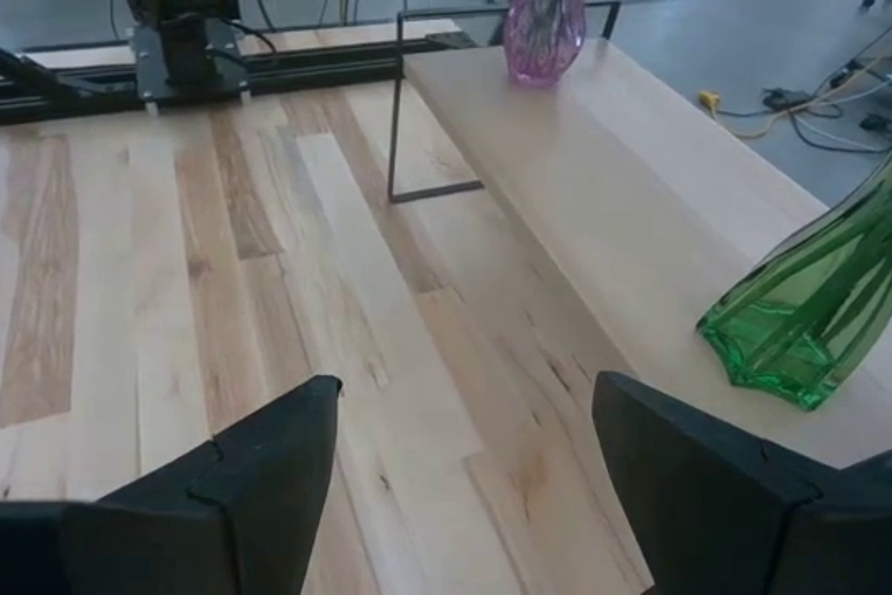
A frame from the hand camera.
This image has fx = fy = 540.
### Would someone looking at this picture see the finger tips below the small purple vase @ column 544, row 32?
yes

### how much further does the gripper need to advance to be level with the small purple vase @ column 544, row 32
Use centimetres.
33.3

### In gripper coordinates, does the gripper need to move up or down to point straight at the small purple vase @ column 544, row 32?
up

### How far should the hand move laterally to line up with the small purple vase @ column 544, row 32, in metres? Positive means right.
0.081

